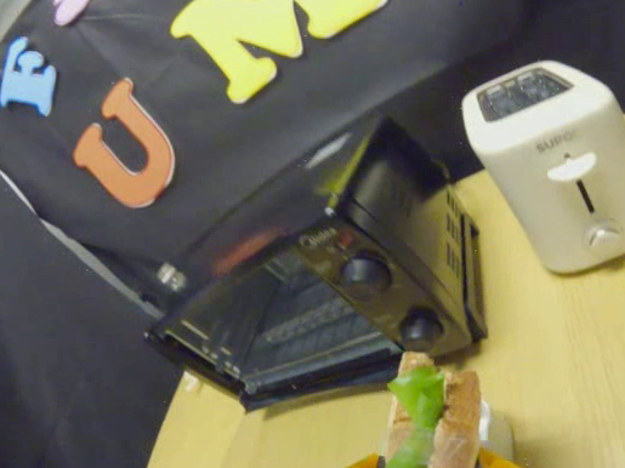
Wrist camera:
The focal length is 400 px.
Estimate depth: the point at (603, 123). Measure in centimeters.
The depth is 21.2 cm.
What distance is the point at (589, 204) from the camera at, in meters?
Approximately 0.247 m.
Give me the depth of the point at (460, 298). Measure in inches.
12.0 in.
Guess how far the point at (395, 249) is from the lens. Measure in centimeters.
I'd say 26.3 cm.
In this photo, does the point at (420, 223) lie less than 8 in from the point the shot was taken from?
No.
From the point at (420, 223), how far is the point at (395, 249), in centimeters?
The distance is about 6.8 cm.
